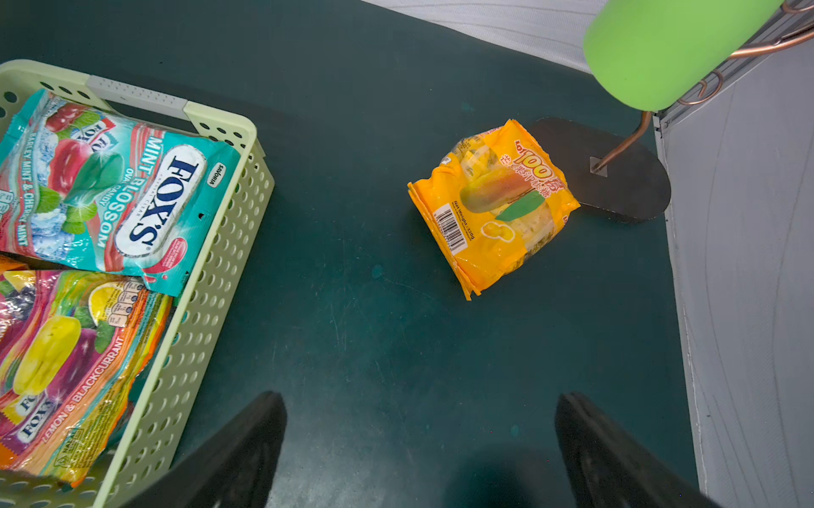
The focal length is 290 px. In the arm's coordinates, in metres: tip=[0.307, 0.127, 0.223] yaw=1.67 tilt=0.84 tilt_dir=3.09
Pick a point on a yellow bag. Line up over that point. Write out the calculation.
Yellow bag: at (492, 207)
Where the gripper would land: (383, 379)
Error right in the image ≈ 0.111 m
Error up in the image ≈ 0.167 m
Image right, in the arm's axes = (cos(yaw), sin(yaw)) = (cos(1.67), sin(1.67)) = (-0.099, 0.995)
Image up, in the arm's axes = (-sin(yaw), cos(yaw)) = (-0.995, -0.099)
Move = error right · image right + error up · image up = 0.111 · (-0.099, 0.995) + 0.167 · (-0.995, -0.099) = (-0.177, 0.094) m
New position = tip + move = (0.307, 0.127) + (-0.177, 0.094) = (0.130, 0.221) m
Distance to move = √((-0.177)² + 0.094²) = 0.200 m
Lined up already (within 0.02 m)? 0.200 ≥ 0.02, so no
